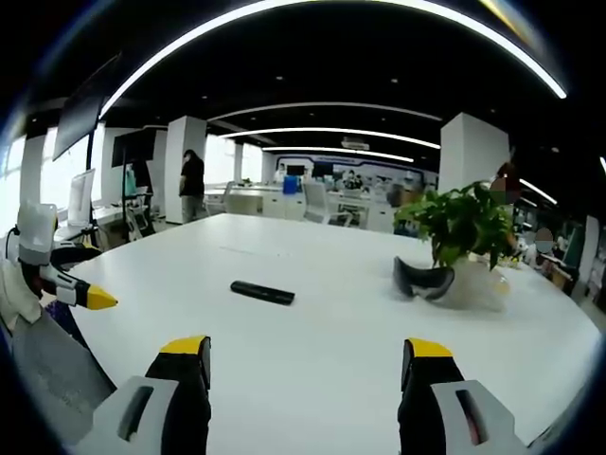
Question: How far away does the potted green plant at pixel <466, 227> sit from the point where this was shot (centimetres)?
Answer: 35.7

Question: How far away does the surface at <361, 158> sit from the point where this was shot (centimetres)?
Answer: 465.8

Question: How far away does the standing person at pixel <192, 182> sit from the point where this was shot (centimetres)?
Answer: 264.5

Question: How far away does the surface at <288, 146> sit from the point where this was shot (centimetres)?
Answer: 489.6

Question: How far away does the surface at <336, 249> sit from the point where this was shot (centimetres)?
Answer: 75.0

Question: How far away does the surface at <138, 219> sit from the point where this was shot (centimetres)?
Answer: 174.0

